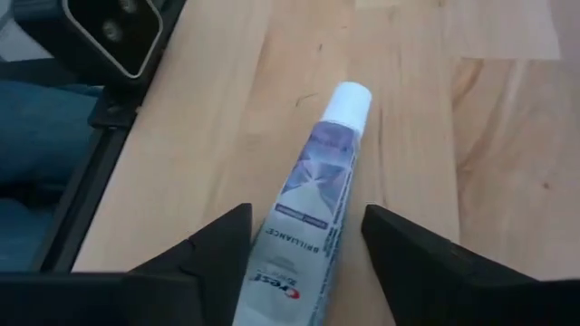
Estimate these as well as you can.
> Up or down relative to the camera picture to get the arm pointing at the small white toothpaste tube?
The gripper should go up.
